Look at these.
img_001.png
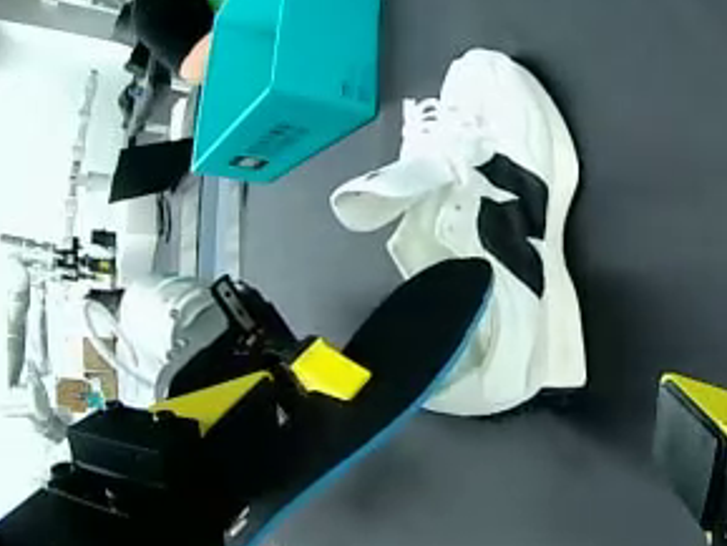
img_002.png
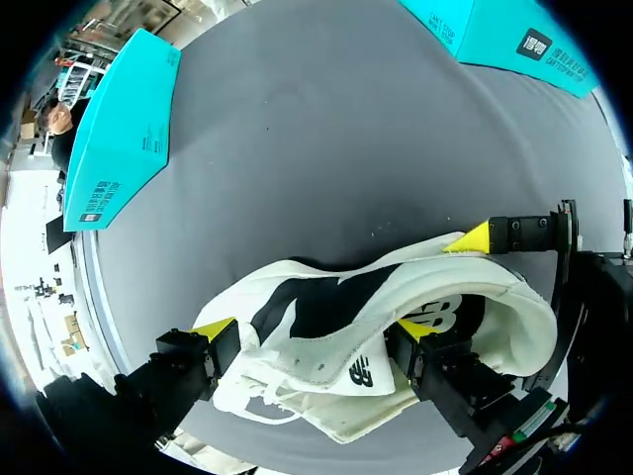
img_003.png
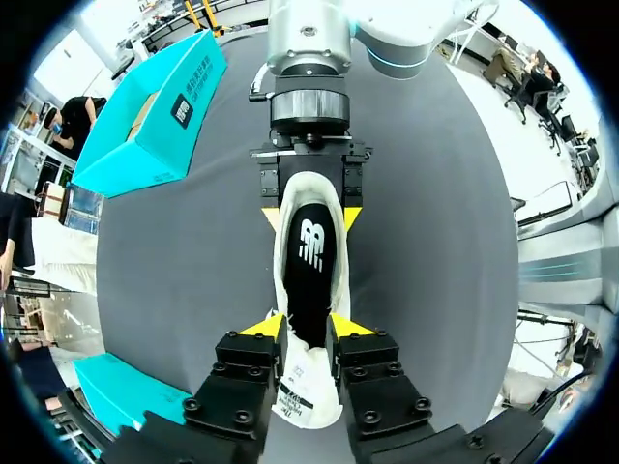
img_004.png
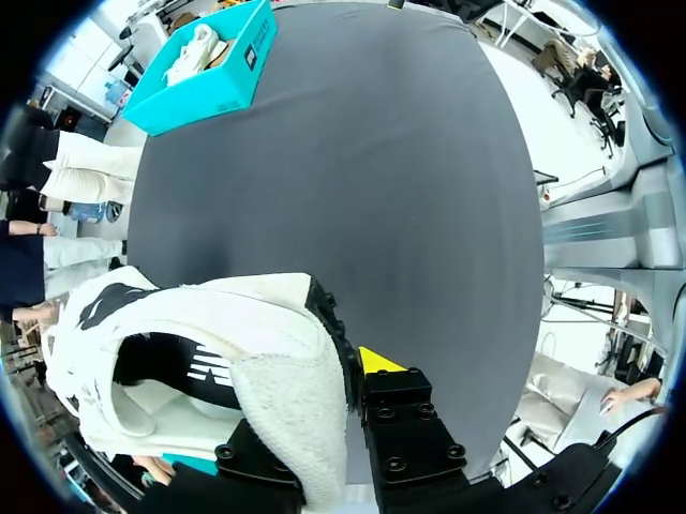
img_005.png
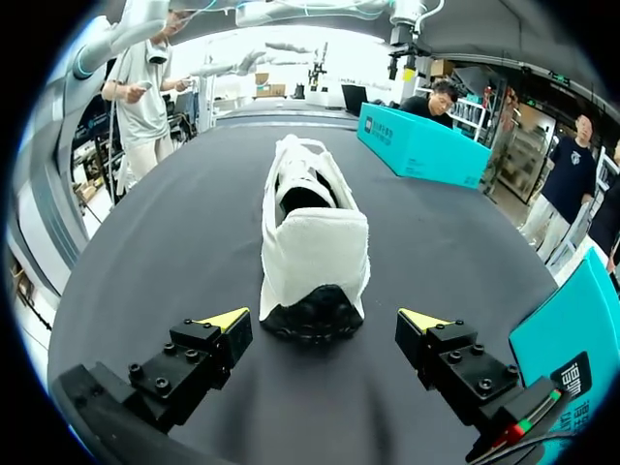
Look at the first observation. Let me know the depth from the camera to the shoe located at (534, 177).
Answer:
The camera is 35.5cm from the shoe located at (534, 177).
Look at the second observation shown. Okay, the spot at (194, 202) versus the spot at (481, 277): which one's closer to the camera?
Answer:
The spot at (481, 277) is nearer.
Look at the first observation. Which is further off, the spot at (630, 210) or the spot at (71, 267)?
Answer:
The spot at (71, 267) is further away.
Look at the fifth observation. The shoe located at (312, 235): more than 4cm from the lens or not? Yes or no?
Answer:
Yes
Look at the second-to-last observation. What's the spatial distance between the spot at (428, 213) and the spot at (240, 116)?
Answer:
About 42.0cm, straight-line.
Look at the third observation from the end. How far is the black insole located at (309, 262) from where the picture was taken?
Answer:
23.9cm from the camera.
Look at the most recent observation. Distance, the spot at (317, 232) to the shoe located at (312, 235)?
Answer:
Around 0.3cm, point to point.
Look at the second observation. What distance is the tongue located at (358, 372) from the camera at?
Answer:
Looks like 8.9cm.
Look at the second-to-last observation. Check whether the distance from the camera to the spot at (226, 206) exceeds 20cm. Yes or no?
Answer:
Yes
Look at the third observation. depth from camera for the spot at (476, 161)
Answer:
Somewhere near 28.7cm.
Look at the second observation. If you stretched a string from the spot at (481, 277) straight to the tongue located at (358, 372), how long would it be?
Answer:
Around 7.8cm, point to point.
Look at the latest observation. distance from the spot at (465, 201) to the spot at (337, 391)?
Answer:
Estimated: 49.0cm.
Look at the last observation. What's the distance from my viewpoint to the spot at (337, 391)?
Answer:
12.4cm from the camera.
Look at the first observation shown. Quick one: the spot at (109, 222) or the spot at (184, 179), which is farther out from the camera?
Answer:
I think the spot at (109, 222).
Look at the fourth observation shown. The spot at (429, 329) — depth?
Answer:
That's 36.3cm.
